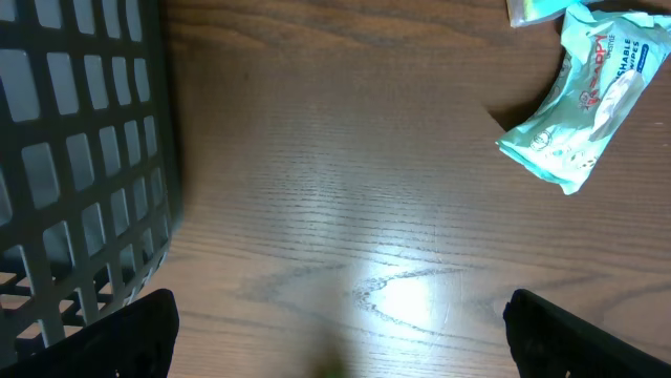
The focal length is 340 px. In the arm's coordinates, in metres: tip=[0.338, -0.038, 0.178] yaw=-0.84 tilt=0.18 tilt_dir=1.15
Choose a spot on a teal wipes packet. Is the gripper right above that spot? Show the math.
Teal wipes packet: pixel (615, 43)
Spot straight below the gripper: (354, 163)
Error right in the picture ≈ 0.152 m
Error up in the picture ≈ 0.086 m
Picture right, in the arm's axes = (cos(yaw), sin(yaw)) = (cos(-0.84), sin(-0.84)) = (0.667, -0.745)
Picture up, in the arm's axes = (-sin(yaw), cos(yaw)) = (0.745, 0.667)
Move = error right · picture right + error up · picture up = 0.152 · (0.667, -0.745) + 0.086 · (0.745, 0.667) = (0.165, -0.056) m
Target = tip + move = (0.338, -0.038) + (0.165, -0.056) = (0.503, -0.094) m
Distance to move = √(0.165² + (-0.056)²) = 0.174 m
Lined up (within 0.02 m)? 0.174 ≥ 0.02, so no
